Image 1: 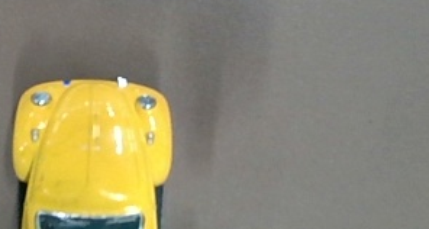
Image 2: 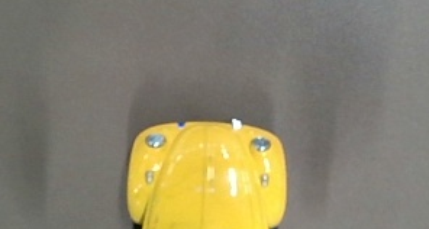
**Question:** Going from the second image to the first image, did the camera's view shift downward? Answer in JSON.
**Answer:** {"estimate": "yes"}

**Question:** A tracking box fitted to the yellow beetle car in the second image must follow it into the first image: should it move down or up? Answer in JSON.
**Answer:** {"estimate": "up"}

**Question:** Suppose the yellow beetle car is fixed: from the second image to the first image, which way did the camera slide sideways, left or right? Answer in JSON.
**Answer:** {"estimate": "right"}

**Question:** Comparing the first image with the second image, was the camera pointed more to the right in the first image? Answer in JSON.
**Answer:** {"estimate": "yes"}

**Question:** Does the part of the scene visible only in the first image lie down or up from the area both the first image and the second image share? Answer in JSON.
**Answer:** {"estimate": "down"}

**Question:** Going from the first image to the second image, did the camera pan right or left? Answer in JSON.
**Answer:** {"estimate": "left"}

